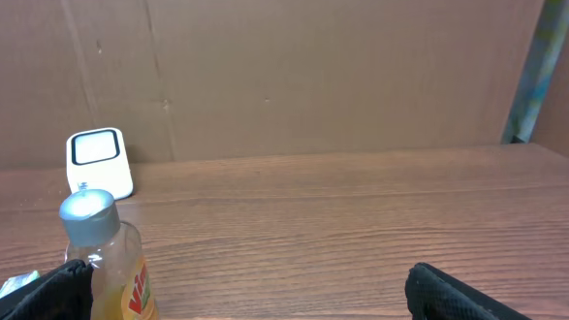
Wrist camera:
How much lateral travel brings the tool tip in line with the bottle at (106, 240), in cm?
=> left: 9.2 cm
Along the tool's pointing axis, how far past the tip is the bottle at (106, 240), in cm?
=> around 8.0 cm
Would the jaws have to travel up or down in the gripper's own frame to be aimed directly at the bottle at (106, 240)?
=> down
